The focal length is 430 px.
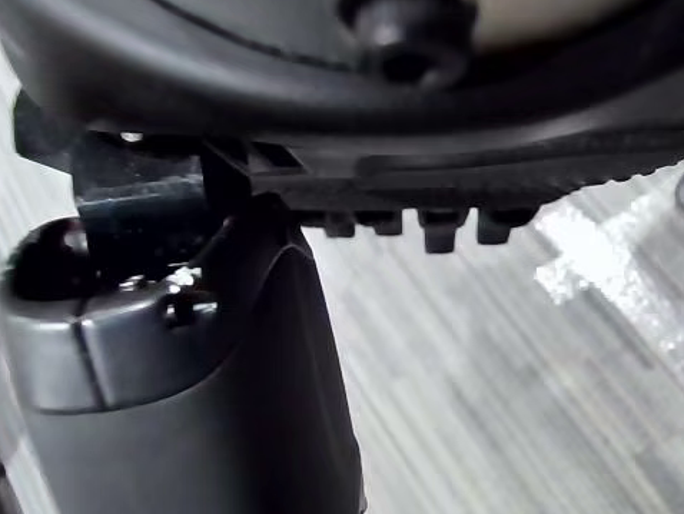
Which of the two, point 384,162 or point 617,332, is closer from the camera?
point 384,162

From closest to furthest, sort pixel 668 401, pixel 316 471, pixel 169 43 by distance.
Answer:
pixel 169 43 < pixel 316 471 < pixel 668 401

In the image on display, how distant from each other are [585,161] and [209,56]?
5.2 cm

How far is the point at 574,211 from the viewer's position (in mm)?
600

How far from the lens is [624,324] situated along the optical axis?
57.2 centimetres

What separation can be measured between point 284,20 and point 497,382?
706 mm

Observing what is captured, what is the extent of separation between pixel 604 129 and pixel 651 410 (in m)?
0.674

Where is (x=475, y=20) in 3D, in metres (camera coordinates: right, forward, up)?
(0.014, 0.045, 0.024)

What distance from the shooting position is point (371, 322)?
2.551 ft

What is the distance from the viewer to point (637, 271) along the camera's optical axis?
1.846 feet

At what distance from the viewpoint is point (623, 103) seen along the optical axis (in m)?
0.050

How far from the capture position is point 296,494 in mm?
63

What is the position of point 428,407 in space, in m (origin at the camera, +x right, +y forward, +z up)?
(0.149, 0.728, -0.259)

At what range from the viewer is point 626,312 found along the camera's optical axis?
570mm

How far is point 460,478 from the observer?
703 millimetres

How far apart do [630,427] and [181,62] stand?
0.719 m

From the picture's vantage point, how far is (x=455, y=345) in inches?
27.55

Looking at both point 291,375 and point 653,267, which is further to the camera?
point 653,267

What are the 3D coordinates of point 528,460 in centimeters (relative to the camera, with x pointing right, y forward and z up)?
(28.9, 64.4, -31.5)

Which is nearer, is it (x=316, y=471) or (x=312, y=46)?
(x=312, y=46)

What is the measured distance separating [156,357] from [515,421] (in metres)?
0.714

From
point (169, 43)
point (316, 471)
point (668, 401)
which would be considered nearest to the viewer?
point (169, 43)

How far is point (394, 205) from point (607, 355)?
0.640 m
